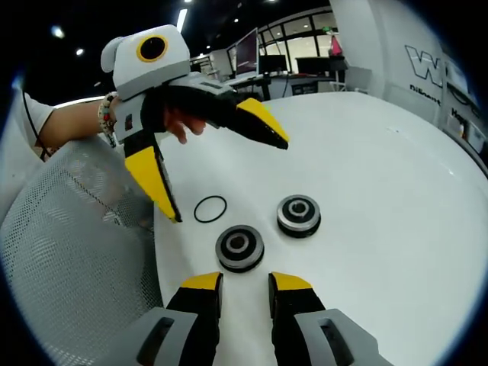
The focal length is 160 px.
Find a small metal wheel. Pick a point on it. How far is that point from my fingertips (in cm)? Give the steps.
Where the fingertips would meet: at (250, 267), depth ≈ 12.5 cm
Small metal wheel: at (239, 247), depth ≈ 13.1 cm
Ahead = object depth − fingertip depth = 13.1 − 12.5 = 0.6 cm
Right of the fingertips ≈ -0.9 cm
Down from the fingertips ≈ -1.7 cm
Distance = √(ahead² + right² + down²) = √(0.6² + (-0.9)² + (-1.7)²) = 2.0 cm
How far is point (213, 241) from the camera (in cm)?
16.2
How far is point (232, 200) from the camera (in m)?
0.200
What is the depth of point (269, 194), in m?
0.196
